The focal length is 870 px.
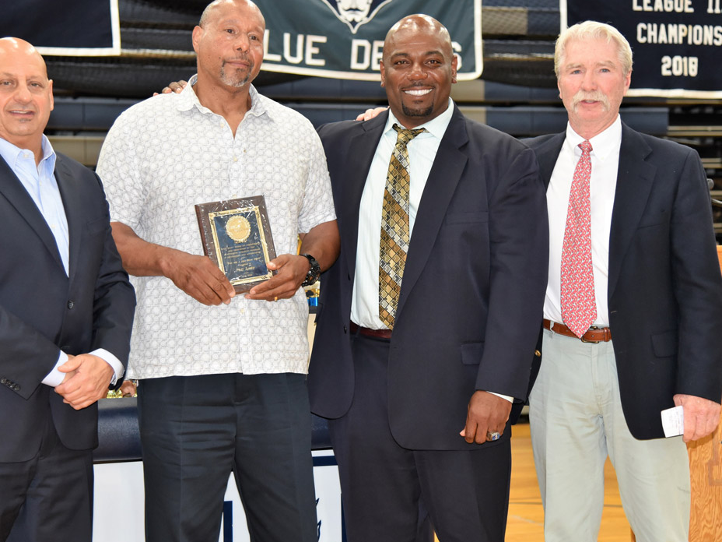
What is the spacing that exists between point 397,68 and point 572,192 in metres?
0.61

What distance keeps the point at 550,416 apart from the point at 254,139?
1.15m

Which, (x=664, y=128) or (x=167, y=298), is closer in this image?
(x=167, y=298)

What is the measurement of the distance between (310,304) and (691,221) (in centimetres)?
222

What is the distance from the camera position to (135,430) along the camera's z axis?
2755mm

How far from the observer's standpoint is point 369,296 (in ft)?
7.83

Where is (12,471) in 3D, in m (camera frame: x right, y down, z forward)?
(-0.81, 0.47, 2.00)

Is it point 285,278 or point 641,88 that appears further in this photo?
point 641,88

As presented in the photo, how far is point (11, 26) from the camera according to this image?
4506 millimetres

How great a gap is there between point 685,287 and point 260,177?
1210mm

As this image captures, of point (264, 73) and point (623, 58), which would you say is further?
point (264, 73)

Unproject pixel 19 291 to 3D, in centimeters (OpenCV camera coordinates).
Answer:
(-81, 5, 204)

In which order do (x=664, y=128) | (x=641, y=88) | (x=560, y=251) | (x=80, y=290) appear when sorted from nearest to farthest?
(x=80, y=290) < (x=560, y=251) < (x=641, y=88) < (x=664, y=128)

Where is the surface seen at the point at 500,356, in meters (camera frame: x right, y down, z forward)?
(0.36, 0.22, 2.25)

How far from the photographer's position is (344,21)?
4.95 m

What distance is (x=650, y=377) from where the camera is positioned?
2437 millimetres

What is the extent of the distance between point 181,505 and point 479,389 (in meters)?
0.82

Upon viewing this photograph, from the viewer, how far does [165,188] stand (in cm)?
229

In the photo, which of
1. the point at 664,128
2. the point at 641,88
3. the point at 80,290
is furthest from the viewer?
the point at 664,128

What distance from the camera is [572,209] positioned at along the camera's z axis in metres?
2.51

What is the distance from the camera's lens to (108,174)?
234cm

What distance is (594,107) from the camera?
255cm

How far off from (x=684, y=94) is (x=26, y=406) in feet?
15.4
